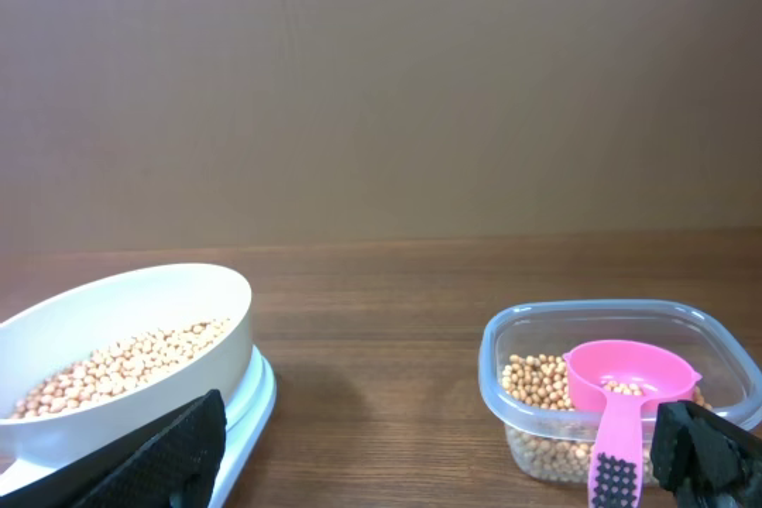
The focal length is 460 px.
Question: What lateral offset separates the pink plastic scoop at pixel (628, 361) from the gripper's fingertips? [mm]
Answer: Right: 121 millimeters.

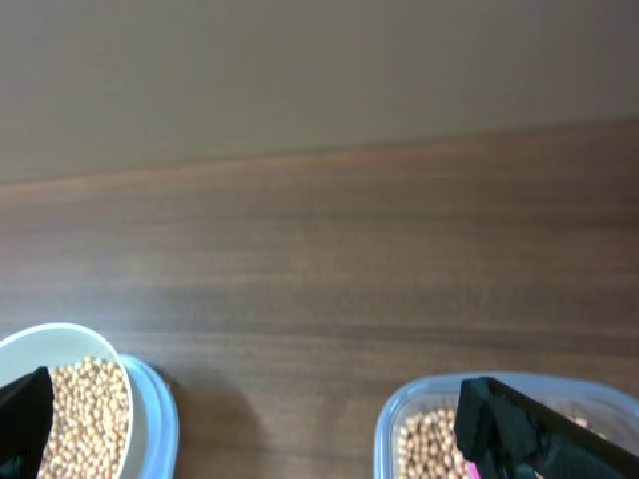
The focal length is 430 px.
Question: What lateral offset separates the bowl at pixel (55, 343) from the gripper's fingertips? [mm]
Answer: Left: 171 millimeters.

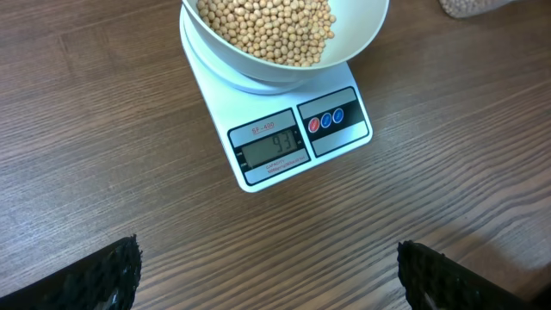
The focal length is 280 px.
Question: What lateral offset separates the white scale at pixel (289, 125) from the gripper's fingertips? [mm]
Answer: Right: 13 millimeters.

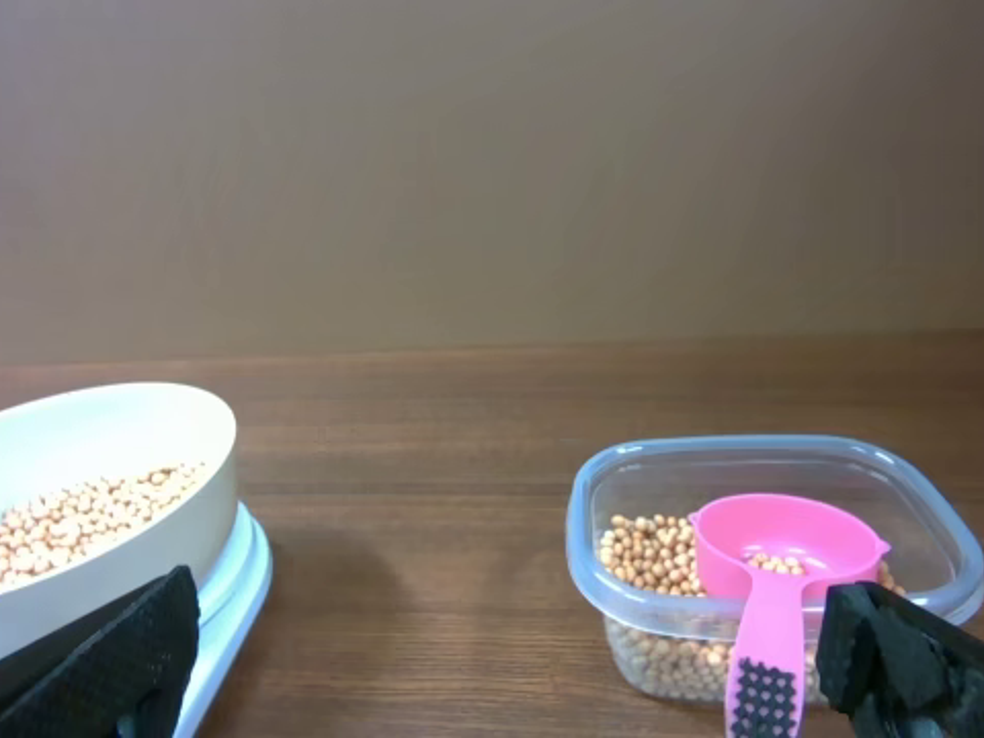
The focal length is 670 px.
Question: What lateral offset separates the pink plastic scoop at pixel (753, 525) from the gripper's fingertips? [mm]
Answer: Right: 107 millimeters.

